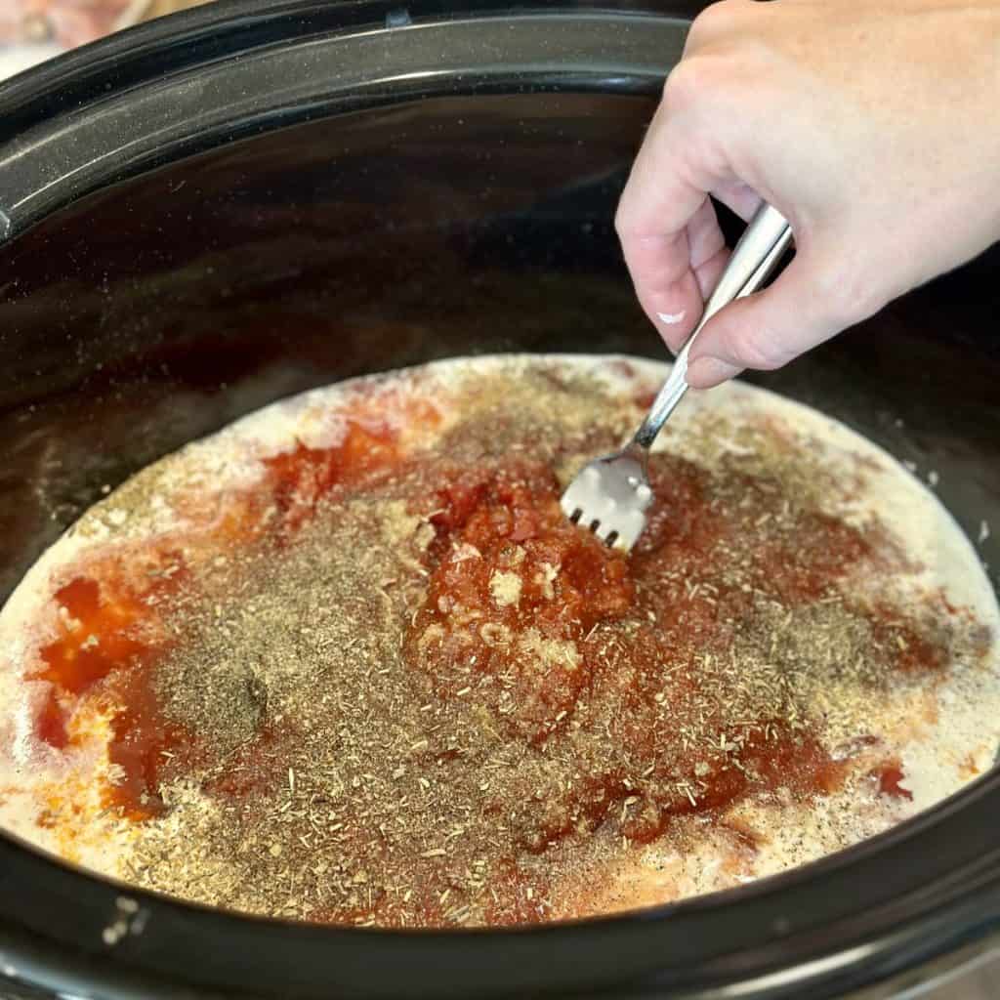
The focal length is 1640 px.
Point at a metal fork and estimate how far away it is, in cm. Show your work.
Pixel: (627, 468)
Opposite edges: (591, 528), (777, 213)
Apparent span = √((777 - 591)² + (528 - 213)²) = 366 px
Real span ≈ 10.0 cm
Distance from the camera = focal length × real span / apparent span = 1640 × 10.0 / 366 = 44.8 cm
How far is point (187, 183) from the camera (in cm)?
43.9
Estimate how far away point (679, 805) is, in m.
0.406
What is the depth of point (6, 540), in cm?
44.9
